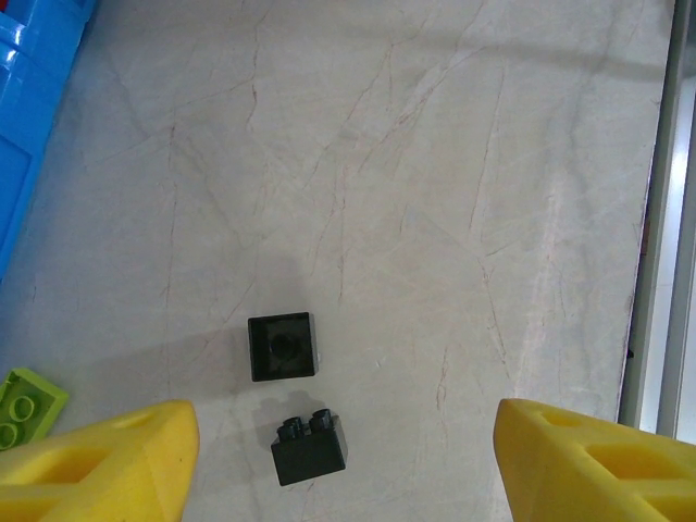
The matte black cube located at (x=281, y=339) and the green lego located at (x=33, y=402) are 14cm apart.
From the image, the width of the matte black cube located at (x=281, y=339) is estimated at 3cm.
